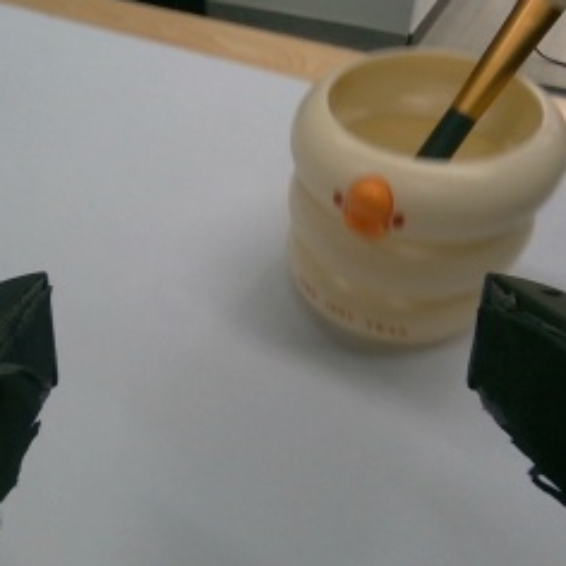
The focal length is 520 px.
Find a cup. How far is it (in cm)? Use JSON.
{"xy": [425, 231], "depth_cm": 18.2}
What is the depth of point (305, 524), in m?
0.196
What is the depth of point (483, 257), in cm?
19.7
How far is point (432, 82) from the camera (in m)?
0.227
